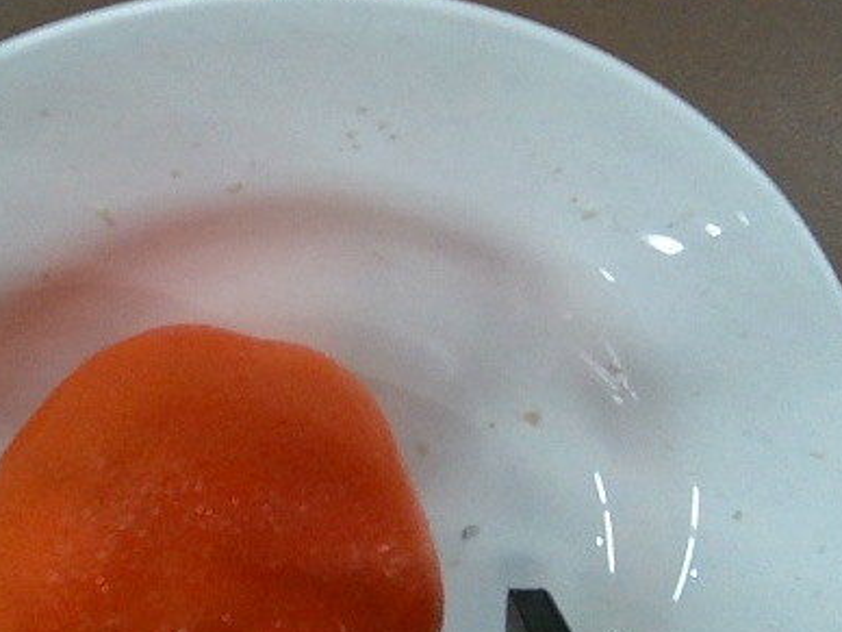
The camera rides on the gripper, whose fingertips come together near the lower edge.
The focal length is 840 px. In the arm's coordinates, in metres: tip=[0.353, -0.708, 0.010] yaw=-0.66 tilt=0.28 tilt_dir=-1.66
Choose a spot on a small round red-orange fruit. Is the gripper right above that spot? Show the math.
Small round red-orange fruit: at (200, 565)
Going straight down, the gripper lands at: (253, 565)
Offset right in the picture ≈ -0.010 m
Offset up in the picture ≈ 0.043 m
Picture right, in the arm's axes = (cos(yaw), sin(yaw)) = (cos(-0.66), sin(-0.66)) = (0.790, -0.613)
Picture up, in the arm's axes = (-sin(yaw), cos(yaw)) = (0.613, 0.790)
Move = offset right * picture right + offset up * picture up = -0.010 * (0.790, -0.613) + 0.043 * (0.613, 0.790) = (0.018, 0.040) m
Target = tip + move = (0.353, -0.708) + (0.018, 0.040) = (0.371, -0.668) m
Length of the move = sqrt(0.018^2 + 0.040^2) = 0.044 m
Lined up (within 0.02 m)? 0.044 >= 0.02, so no
